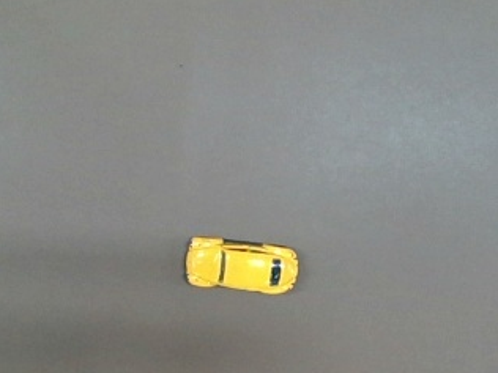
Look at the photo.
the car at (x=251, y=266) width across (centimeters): 4.4
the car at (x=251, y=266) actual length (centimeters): 10.3
